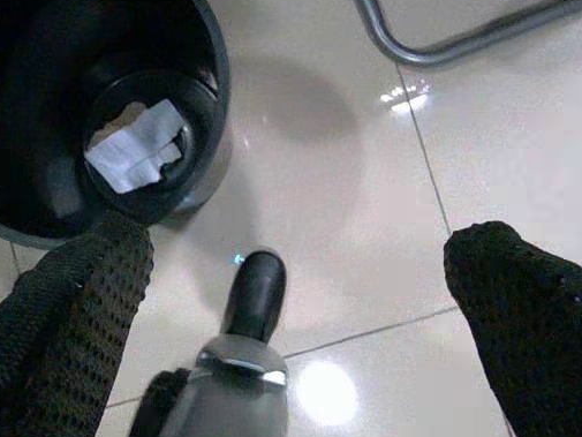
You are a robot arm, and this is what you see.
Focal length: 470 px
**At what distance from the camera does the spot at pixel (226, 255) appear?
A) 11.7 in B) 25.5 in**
B

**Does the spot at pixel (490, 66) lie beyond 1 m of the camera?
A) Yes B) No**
B

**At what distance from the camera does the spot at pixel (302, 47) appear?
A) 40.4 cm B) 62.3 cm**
B

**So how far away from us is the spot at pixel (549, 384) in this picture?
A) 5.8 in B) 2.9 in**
B

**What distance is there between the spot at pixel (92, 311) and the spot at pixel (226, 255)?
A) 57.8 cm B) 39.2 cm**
A

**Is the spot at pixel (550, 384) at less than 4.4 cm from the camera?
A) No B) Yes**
A

